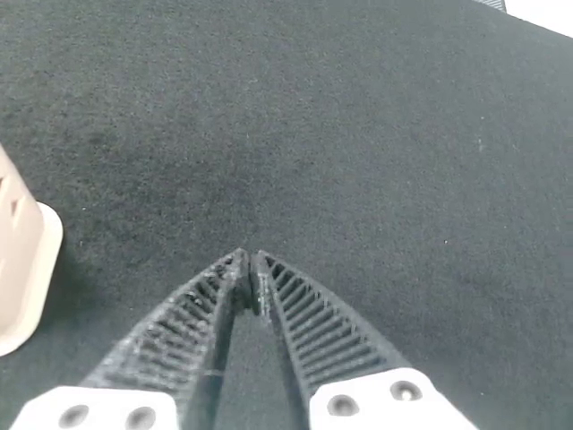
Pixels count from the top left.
- I want to know how far the spot at x=21, y=380 is from the camera.
1: 9.0 cm 2: 16.7 cm
- 2
- The spot at x=87, y=402: less than 5 cm from camera?
1: No 2: Yes
- 1
- What's the range from the camera to the spot at x=280, y=90?
1: 26.6 cm 2: 43.3 cm
- 1
- Depth reading at the spot at x=264, y=139?
1: 71.0 cm 2: 24.6 cm 3: 41.8 cm 4: 14.5 cm
- 2
- How far is the spot at x=128, y=281 from me, looking through this camera?
1: 40.3 cm 2: 27.9 cm 3: 19.3 cm 4: 13.4 cm
- 3
- What's the spatial distance between the spot at x=128, y=281 and the spot at x=21, y=380?
1: 2.2 cm 2: 1.4 cm 3: 3.5 cm 4: 5.6 cm
- 4
- Find the distance between the spot at x=569, y=89 and the camera.
1: 33.9 cm 2: 60.3 cm 3: 19.1 cm
- 1
- Less than 18 cm from the camera: is that where the spot at x=430, y=74 is?
1: Yes 2: No
- 2
